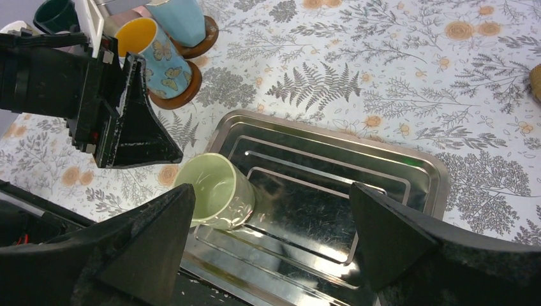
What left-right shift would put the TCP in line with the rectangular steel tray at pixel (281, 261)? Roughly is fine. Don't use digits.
Right: one centimetre.
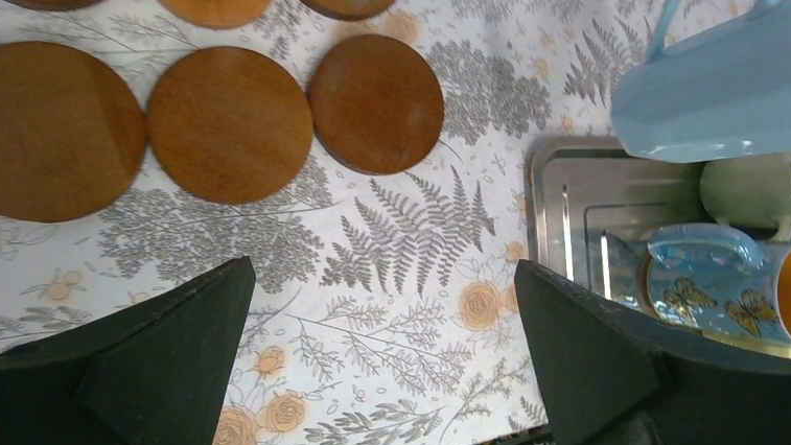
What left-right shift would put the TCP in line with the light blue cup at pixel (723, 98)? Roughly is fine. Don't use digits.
Right: nineteen centimetres.
